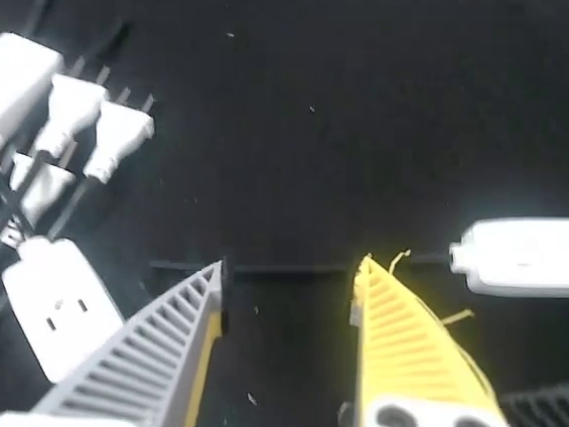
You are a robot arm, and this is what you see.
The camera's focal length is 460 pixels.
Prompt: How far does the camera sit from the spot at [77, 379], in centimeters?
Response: 8.2 centimeters from the camera.

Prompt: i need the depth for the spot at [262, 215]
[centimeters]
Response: Roughly 21.9 centimeters.

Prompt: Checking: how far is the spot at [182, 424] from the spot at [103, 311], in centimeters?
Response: It's about 9.4 centimeters.

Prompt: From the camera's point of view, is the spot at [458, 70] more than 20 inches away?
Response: No

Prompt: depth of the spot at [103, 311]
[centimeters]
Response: That's 16.9 centimeters.

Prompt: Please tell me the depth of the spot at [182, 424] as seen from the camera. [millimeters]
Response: About 88 millimeters from the camera.

